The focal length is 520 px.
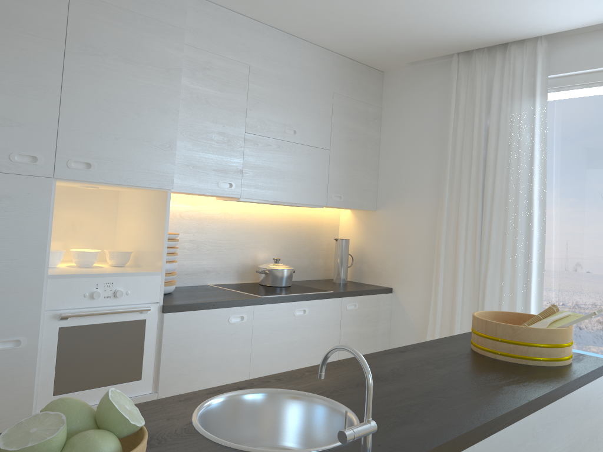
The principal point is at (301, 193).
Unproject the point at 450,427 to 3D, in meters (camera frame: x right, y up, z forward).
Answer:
(0.36, -0.57, 1.27)

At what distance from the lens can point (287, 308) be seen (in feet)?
10.8

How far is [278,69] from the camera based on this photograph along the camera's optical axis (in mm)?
3503

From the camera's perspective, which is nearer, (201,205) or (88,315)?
(88,315)

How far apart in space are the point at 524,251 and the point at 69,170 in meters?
2.71

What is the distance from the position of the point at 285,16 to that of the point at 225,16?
37 centimetres

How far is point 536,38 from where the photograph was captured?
340 cm

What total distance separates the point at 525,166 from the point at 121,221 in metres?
2.55

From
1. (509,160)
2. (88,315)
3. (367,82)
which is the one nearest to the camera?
(88,315)

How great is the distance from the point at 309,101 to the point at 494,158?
52.3 inches

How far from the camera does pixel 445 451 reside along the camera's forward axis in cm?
117

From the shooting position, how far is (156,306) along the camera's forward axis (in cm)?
268

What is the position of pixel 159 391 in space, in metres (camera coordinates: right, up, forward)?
(-0.73, -1.02, 2.67)

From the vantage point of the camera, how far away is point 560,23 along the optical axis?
123 inches

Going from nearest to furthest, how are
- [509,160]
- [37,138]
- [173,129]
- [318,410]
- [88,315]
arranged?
1. [318,410]
2. [37,138]
3. [88,315]
4. [173,129]
5. [509,160]

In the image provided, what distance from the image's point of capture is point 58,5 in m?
2.31

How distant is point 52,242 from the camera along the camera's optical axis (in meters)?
2.85

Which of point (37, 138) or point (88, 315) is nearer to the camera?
point (37, 138)

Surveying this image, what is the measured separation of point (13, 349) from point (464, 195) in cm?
283

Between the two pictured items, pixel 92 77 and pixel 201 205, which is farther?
pixel 201 205

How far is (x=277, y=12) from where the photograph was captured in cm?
322

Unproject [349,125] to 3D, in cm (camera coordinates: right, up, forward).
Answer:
(37, 52, 402)

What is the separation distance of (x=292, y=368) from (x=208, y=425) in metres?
2.10
